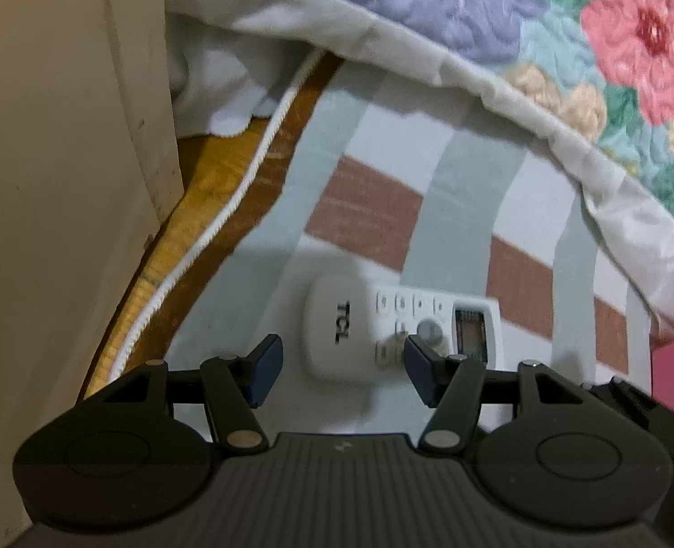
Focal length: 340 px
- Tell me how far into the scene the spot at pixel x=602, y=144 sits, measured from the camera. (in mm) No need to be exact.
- about 191 mm
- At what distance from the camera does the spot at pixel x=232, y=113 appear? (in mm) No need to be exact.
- about 218 mm
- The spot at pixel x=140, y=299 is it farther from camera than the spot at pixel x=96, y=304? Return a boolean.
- true
